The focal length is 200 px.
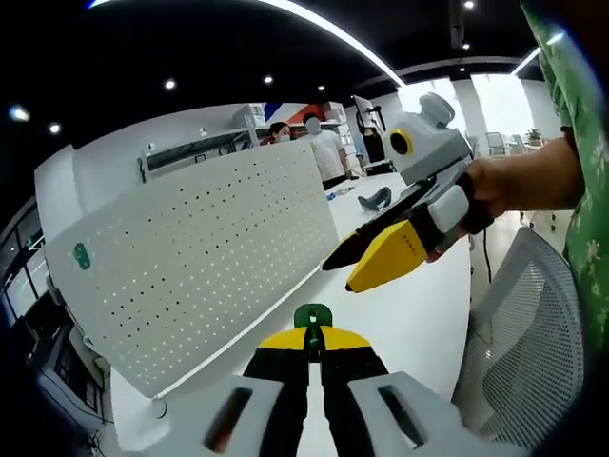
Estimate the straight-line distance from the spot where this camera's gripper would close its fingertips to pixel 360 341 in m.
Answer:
0.05

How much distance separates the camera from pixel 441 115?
12.9 cm

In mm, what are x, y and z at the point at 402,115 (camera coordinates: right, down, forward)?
(84, -105, 144)

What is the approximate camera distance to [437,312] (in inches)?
11.51

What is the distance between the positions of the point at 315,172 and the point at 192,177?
0.36 metres

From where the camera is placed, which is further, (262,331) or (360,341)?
(262,331)

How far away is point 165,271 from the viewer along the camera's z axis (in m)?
0.28

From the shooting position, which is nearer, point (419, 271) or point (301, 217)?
point (419, 271)

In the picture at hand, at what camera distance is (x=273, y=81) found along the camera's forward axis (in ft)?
9.79

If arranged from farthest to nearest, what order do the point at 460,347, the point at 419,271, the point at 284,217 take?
the point at 284,217
the point at 419,271
the point at 460,347

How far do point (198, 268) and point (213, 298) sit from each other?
0.07 m

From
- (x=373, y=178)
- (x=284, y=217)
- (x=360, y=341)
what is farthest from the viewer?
(x=373, y=178)

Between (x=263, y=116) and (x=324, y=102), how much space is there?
2.67 meters

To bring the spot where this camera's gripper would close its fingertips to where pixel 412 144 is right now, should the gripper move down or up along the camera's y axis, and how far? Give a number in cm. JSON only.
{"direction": "up", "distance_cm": 12.9}

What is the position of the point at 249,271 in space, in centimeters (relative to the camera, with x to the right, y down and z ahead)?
(-13.2, 8.5, 42.3)

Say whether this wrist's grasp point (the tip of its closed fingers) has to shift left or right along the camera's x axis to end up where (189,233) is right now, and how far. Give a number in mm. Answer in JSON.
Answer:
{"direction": "left", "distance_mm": 219}

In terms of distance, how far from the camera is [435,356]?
0.711 ft

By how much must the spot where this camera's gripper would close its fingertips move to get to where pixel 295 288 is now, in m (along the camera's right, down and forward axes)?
(-0.036, 0.097, 0.402)

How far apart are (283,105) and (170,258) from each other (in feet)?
14.14

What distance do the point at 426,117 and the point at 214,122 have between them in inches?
133.14

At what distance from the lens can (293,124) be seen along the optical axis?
3.17 metres

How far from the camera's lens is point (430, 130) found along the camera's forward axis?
0.13 m

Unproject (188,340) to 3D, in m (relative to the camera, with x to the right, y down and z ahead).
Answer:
(-0.241, 0.213, 0.305)

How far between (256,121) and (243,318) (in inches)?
113.81

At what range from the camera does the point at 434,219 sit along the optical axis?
0.383 ft

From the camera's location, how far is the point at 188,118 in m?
2.27

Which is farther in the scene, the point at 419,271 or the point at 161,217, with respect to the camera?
the point at 419,271
